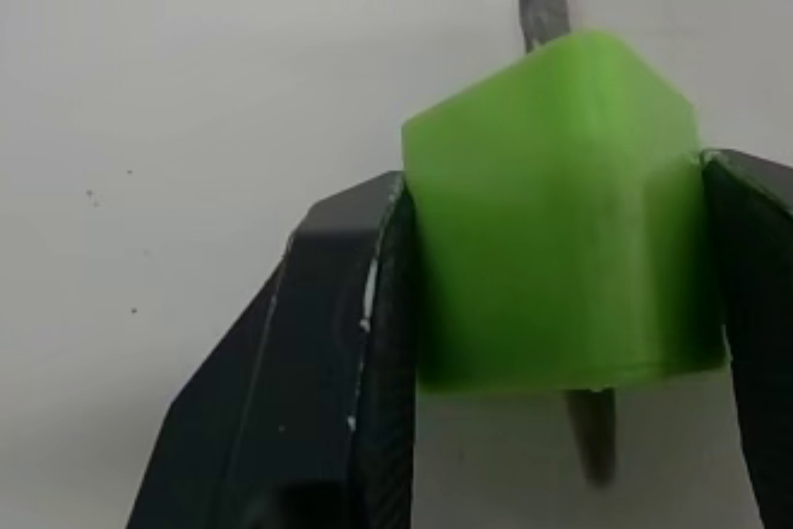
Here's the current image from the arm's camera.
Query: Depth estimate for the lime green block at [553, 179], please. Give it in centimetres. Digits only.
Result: 8.0
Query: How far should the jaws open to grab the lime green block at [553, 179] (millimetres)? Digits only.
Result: 28
